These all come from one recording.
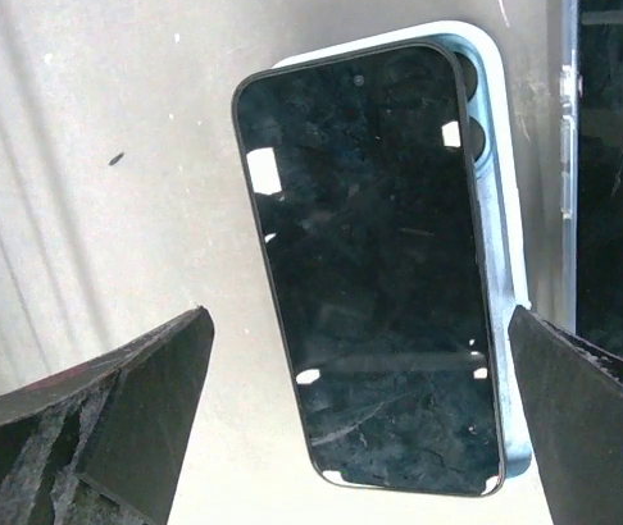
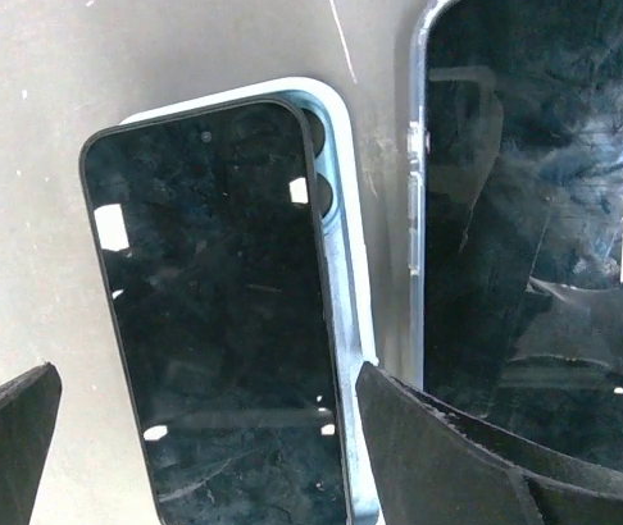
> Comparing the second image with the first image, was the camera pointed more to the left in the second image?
No
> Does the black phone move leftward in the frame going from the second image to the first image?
No
